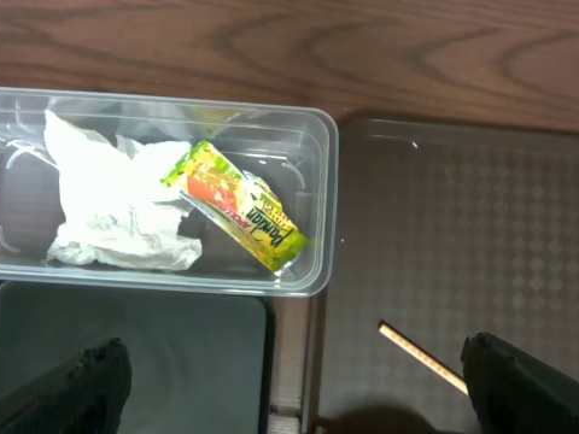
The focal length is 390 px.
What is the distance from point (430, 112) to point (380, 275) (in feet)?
0.56

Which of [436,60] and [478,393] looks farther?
[436,60]

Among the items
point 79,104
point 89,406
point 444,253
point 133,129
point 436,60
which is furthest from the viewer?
point 436,60

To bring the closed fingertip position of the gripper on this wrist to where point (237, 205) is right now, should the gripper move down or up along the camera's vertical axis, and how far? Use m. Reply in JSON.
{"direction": "up", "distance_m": 0.044}

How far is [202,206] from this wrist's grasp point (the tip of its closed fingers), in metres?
0.26

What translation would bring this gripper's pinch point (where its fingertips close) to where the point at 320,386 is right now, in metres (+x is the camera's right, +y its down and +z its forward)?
(0.028, 0.118, 0.255)

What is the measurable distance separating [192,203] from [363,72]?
0.21 meters

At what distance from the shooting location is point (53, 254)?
1.144 feet

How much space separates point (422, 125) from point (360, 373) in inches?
9.56

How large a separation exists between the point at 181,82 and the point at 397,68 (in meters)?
0.22

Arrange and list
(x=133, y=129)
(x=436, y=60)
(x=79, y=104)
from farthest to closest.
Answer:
(x=436, y=60) > (x=133, y=129) > (x=79, y=104)

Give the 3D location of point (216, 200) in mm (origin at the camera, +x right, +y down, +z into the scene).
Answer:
(-66, -15, 353)

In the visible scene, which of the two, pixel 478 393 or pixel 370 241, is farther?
pixel 370 241

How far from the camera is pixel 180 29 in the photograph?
0.40m

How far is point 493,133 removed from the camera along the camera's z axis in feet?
1.26

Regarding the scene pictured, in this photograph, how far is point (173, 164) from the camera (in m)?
0.34

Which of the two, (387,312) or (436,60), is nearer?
(387,312)

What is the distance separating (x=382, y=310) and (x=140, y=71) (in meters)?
0.33

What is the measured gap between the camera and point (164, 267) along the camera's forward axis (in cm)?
34.1

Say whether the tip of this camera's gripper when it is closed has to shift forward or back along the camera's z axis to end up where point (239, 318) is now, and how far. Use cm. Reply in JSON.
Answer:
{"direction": "forward", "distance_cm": 26.2}

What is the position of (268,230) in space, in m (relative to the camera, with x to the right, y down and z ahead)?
(-0.019, 0.013, 0.355)

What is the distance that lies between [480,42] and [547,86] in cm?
8.1

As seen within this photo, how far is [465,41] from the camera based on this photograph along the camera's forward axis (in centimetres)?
40.1

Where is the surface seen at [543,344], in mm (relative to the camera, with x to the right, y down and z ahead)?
(235, 118, 358)

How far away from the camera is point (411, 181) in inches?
14.87

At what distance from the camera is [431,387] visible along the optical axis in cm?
35.1

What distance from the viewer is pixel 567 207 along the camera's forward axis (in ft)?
1.23
